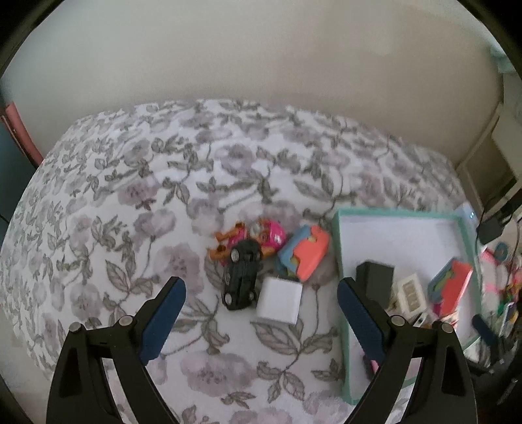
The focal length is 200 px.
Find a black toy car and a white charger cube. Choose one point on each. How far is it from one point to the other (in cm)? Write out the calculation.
Black toy car: pixel (241, 267), depth ≈ 18.8 cm
White charger cube: pixel (280, 296), depth ≈ 18.5 cm
Offset in the image plane ≈ 4.7 cm
Depth offset = 18.8 - 18.5 = 0.3 cm
Distance = √(offset in the image plane² + depth offset²) = √(4.7² + 0.3²) = 4.7 cm
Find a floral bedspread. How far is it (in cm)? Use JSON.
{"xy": [124, 208], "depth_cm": 25.7}
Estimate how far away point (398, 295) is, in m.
0.182
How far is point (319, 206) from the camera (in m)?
0.264
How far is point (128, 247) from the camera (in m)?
0.229
